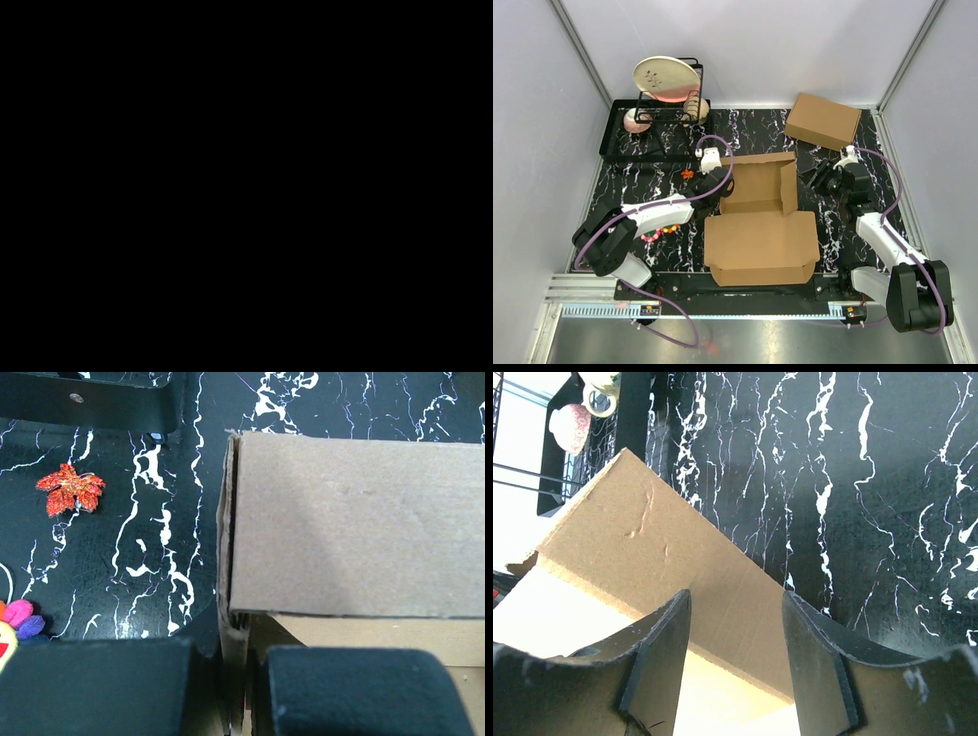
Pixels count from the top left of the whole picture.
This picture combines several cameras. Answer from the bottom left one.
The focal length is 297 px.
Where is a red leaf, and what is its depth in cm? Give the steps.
Position in the image: (70, 487)
Opposite edges: (47, 491), (105, 483)
Apparent size = sqrt((105 - 47)**2 + (491 - 483)**2) = 59 px
Physical size ~ 4.3 cm
Distance = focal length * physical size / apparent size = 297 * 4.3 / 59 = 21.6 cm
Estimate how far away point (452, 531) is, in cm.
6.7
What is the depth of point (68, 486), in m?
0.221
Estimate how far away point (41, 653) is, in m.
0.033
